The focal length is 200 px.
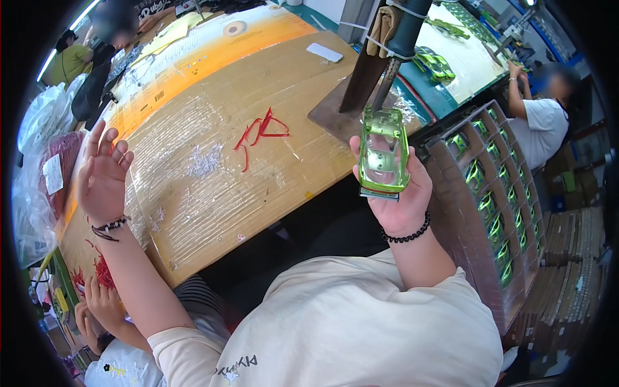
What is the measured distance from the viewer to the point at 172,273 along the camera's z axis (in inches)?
9.66

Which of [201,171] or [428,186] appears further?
[201,171]

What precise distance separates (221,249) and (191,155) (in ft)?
0.518

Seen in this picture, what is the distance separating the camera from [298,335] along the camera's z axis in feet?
0.702

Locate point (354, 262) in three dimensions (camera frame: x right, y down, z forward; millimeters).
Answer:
(78, 130, 399)

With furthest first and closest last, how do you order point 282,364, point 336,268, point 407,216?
point 336,268, point 407,216, point 282,364

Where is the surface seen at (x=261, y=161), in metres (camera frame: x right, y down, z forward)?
(-0.082, -0.058, 0.284)

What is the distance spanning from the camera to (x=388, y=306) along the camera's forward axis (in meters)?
0.214

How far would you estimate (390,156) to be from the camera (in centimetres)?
22.7

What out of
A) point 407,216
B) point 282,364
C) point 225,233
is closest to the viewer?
point 282,364

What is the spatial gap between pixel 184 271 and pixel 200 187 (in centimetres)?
13.8

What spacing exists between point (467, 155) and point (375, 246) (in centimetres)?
33.2

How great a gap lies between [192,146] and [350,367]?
1.258ft

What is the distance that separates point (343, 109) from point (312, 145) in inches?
3.17

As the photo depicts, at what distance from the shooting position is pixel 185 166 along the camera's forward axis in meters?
0.266

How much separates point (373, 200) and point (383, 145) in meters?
0.079

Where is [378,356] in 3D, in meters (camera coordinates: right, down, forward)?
(0.069, 0.174, 0.162)

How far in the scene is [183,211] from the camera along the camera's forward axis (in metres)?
0.259

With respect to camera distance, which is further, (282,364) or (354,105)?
(354,105)

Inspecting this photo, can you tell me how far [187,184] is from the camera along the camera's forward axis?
0.264 m

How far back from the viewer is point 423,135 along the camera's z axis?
451 millimetres

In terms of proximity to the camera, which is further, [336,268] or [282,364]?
[336,268]

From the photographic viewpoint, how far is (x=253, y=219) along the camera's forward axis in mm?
273
